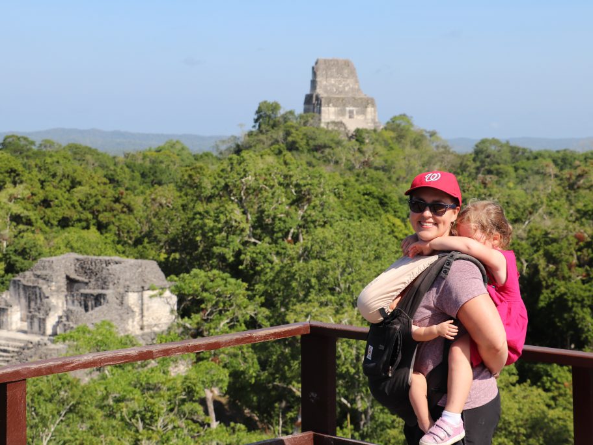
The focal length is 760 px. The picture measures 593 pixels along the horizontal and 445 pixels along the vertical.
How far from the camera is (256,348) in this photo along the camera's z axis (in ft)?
52.2

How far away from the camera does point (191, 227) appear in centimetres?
2537

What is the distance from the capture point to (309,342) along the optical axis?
3209 mm

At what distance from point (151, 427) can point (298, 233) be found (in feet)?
36.3

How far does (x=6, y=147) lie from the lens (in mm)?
44004

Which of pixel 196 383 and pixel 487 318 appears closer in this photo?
pixel 487 318

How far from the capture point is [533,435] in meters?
12.7

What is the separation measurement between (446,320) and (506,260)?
253 millimetres

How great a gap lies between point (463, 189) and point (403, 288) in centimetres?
3116

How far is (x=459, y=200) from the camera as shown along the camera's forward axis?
234cm

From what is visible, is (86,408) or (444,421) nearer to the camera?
(444,421)

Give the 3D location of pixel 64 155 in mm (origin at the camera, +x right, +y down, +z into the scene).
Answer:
(-11972, -3454, 39101)

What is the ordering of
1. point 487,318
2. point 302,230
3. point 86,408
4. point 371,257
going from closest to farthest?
point 487,318, point 86,408, point 371,257, point 302,230

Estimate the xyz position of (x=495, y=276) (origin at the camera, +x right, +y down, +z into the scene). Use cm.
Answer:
(58, 16, 222)

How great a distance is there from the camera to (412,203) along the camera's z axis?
7.71 ft

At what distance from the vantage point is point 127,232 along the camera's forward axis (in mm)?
32823

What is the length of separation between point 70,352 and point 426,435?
14336 millimetres

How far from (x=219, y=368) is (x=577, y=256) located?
11319 mm

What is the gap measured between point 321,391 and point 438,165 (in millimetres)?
48428

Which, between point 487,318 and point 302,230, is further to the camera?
point 302,230

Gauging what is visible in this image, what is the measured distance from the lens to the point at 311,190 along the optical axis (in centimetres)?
2321

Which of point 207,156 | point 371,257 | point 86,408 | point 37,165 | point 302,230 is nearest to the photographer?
point 86,408

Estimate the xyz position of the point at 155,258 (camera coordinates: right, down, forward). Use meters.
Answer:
(-5.56, 1.41, 29.90)
